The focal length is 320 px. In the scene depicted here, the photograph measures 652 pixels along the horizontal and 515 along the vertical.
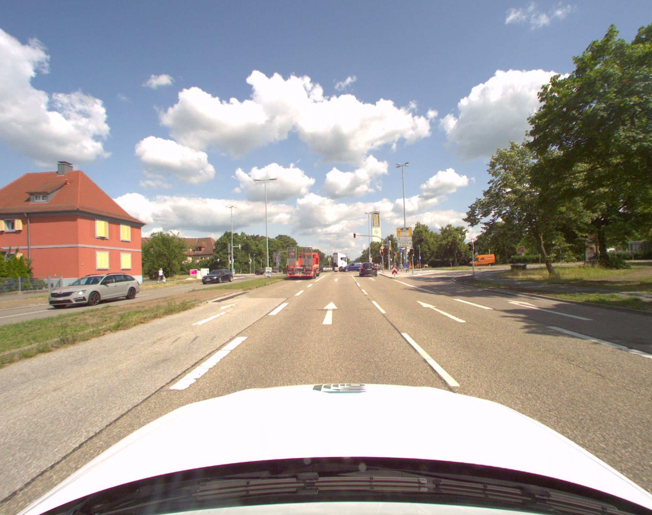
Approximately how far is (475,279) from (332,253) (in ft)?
143

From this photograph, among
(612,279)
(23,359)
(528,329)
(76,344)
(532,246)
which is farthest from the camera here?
(532,246)

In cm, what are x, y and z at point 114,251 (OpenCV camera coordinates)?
(-1964, -52, 3042)

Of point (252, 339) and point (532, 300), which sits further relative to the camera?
point (532, 300)

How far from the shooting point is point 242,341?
21.2ft

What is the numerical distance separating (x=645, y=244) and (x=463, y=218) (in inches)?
2747

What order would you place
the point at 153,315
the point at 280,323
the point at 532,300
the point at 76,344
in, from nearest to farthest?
the point at 76,344, the point at 280,323, the point at 153,315, the point at 532,300

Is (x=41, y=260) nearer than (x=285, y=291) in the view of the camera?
No

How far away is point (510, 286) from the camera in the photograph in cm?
1740

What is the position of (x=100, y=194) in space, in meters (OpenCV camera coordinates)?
(-21.67, -5.99, 31.50)

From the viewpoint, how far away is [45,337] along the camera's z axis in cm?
658

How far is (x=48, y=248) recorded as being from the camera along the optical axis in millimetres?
26491

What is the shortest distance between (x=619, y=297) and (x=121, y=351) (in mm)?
14776

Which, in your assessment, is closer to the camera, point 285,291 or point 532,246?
point 285,291

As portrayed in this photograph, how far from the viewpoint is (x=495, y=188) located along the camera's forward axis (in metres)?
23.8

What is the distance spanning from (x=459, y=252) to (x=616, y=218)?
47006 millimetres

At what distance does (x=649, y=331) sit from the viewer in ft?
21.6

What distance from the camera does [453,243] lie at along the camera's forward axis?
237 ft

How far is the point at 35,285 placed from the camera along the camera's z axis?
24614 mm

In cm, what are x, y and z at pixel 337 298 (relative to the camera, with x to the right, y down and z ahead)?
(54, 182, 1426)

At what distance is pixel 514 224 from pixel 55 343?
25156 millimetres

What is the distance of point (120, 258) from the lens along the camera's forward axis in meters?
31.1

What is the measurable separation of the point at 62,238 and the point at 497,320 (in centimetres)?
3168
